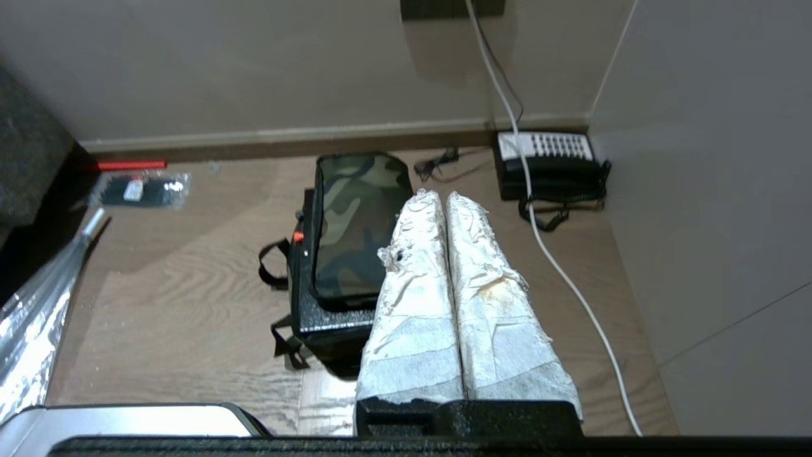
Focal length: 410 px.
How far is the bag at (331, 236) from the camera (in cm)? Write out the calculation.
Physical span ≈ 39.9 cm
Edges: (292, 365), (357, 154)
Apparent span = √((357 − 292)² + (365 − 154)²) = 221 px
Distance = focal length × physical span / apparent span = 410 × 39.9 / 221 = 74.0 cm
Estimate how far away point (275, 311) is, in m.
0.78
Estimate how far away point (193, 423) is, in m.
0.43
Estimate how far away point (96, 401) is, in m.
0.71
